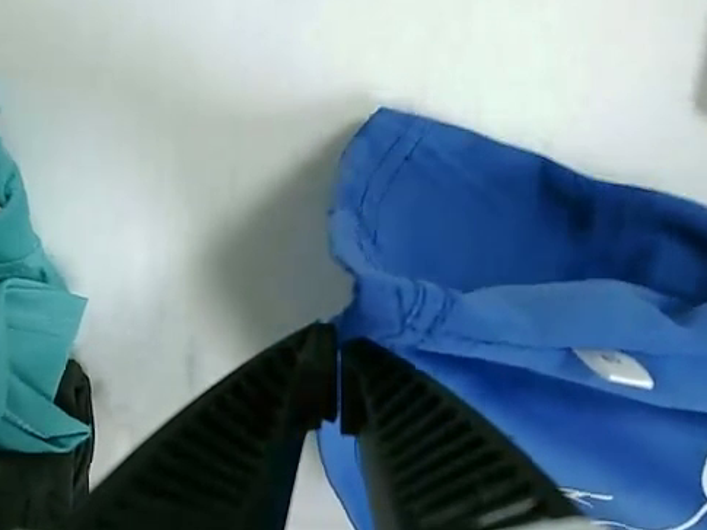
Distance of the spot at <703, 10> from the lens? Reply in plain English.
The depth is 27.4 cm.

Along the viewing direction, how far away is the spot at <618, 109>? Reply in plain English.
Somewhere near 27.3 cm.

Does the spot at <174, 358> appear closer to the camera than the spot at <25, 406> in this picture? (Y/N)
N.

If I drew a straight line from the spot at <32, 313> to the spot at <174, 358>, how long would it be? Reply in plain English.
5.6 cm

